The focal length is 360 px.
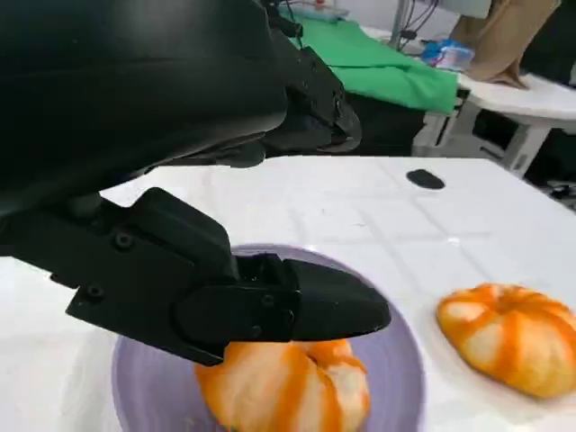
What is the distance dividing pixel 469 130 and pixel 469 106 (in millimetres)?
955

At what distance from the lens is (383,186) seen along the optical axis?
0.516 m

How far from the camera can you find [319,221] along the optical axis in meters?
0.415

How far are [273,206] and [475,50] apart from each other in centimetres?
95.0

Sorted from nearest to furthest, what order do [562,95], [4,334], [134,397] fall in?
[134,397], [4,334], [562,95]

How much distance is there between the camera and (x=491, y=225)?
1.524ft

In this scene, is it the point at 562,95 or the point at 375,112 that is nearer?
the point at 375,112

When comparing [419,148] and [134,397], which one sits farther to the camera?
[419,148]

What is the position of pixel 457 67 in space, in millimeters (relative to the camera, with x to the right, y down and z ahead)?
(486, -445, 1035)

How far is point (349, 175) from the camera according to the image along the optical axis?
53.0 centimetres

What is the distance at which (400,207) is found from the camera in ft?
1.545

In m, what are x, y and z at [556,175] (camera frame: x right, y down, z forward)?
(1.157, -0.187, 1.536)

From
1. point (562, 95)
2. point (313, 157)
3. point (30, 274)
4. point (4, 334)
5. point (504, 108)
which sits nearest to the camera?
point (4, 334)

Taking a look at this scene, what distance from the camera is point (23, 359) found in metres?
0.233

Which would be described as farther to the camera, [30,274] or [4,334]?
[30,274]

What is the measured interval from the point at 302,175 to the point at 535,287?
311mm

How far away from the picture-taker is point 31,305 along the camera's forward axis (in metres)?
0.268

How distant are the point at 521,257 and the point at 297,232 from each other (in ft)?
0.869

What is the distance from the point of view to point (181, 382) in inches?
8.96

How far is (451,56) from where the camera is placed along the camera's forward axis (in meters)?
1.015

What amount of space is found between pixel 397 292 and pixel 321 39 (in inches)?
32.05

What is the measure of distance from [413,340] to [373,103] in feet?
1.895

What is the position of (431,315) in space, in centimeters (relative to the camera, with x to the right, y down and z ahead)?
(12.3, 8.8, 31.4)
